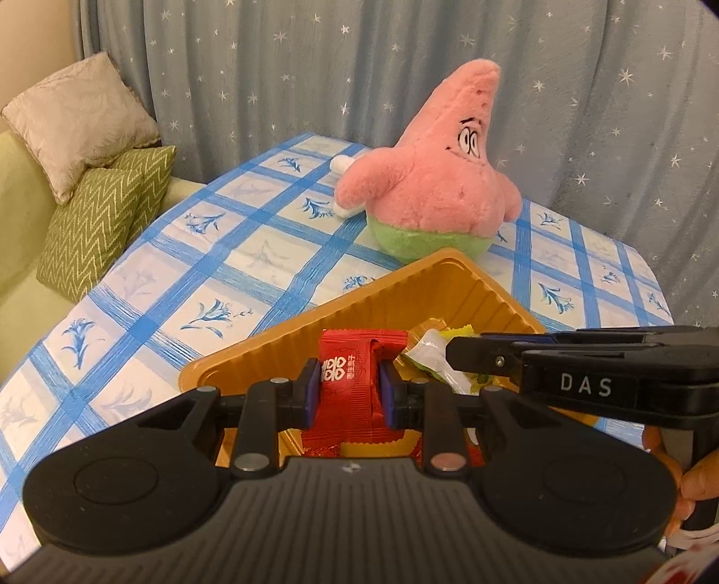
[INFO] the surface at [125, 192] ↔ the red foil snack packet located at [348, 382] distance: 79.1 cm
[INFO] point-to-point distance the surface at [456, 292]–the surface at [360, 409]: 21.0 cm
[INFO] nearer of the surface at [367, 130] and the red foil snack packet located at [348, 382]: the red foil snack packet located at [348, 382]
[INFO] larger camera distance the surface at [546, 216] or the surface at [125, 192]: the surface at [125, 192]
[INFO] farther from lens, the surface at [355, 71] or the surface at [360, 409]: the surface at [355, 71]
